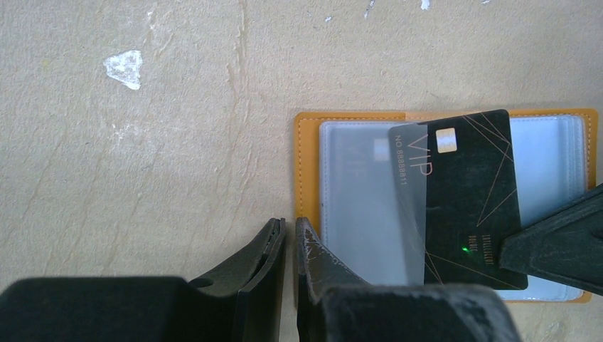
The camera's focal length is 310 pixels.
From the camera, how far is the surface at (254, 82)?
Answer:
0.146 metres
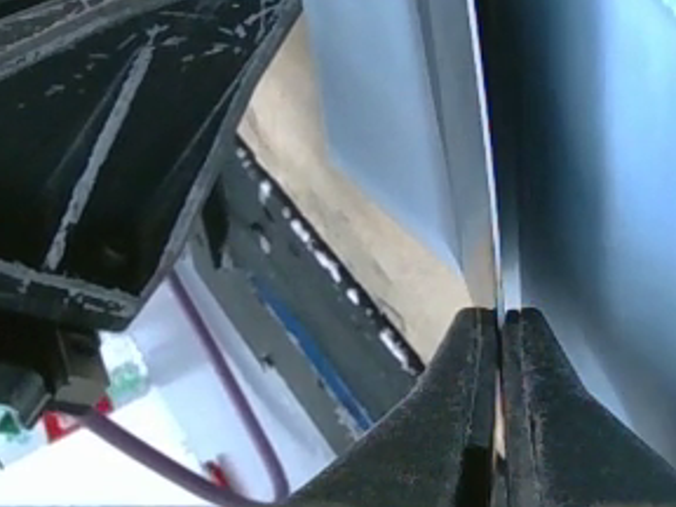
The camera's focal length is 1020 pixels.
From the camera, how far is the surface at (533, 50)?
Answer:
0.129 metres
